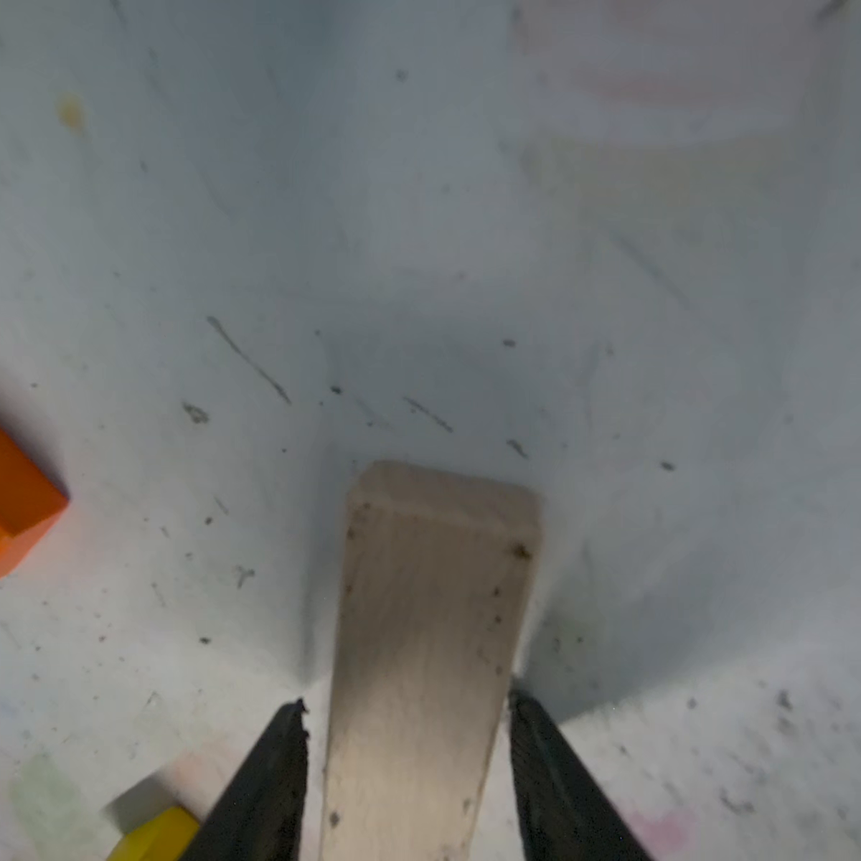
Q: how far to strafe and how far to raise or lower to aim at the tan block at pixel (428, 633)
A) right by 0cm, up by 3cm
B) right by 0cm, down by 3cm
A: A
